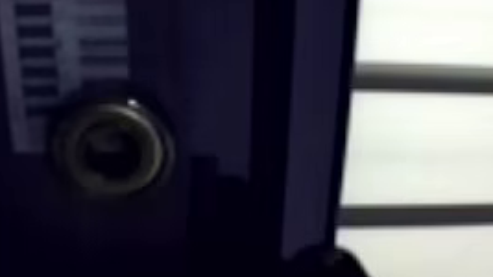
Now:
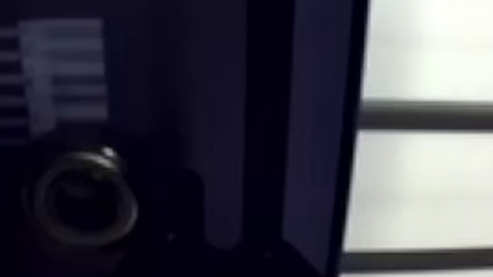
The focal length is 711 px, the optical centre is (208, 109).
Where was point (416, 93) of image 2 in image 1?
[406, 56]
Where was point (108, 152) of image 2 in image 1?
[133, 104]
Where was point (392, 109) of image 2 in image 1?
[384, 72]
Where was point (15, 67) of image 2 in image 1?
[46, 30]
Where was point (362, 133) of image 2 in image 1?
[357, 94]
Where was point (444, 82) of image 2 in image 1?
[431, 47]
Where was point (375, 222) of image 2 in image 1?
[370, 178]
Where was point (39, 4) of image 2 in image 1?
out of view
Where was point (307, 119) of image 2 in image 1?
[309, 72]
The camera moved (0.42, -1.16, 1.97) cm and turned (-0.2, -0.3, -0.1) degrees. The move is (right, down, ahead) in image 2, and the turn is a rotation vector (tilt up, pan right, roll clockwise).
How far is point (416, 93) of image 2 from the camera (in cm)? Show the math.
Match in image 1: (406, 56)
Lens distortion: too large to triangulate
Depth ≈ 18.1 cm
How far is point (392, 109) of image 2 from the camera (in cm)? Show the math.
Match in image 1: (384, 72)
Lens distortion: small
With the camera's turn undone = (384, 72) rotated by (0.2, 0.3, 0.1) degrees = (388, 70)
Disparity in y = 70 - 109 = -39 px
Pixels from centre = 70 - 109 = -39 px
Depth = (focal length * move down - pixels from centre * move ahead) / disparity = (711 * (-1.16) - (-39) * 1.97) / (-39) = (-824.76 - (-76.83)) / (-39) = -747.93 / (-39) = 19.2 cm
